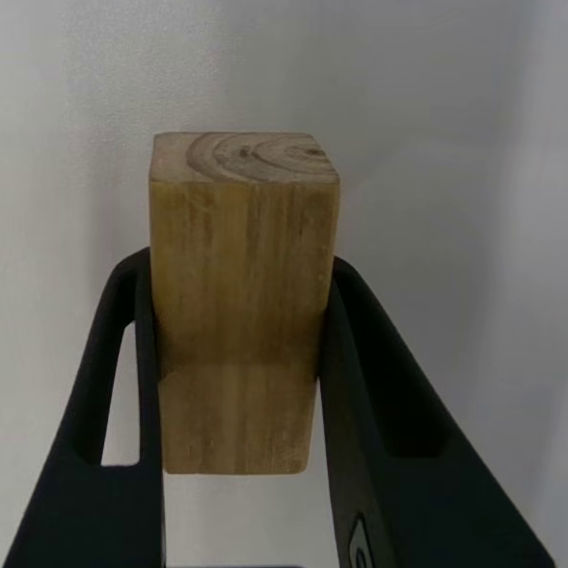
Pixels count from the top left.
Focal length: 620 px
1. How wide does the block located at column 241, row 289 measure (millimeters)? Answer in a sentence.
Side to side, the width of the block located at column 241, row 289 is about 30mm.
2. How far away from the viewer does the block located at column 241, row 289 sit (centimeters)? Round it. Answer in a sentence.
Seen from the camera, the block located at column 241, row 289 lies at a depth of 11cm.
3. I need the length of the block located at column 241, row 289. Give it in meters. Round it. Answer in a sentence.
Tip to tip, the block located at column 241, row 289 measures about 0.07m.
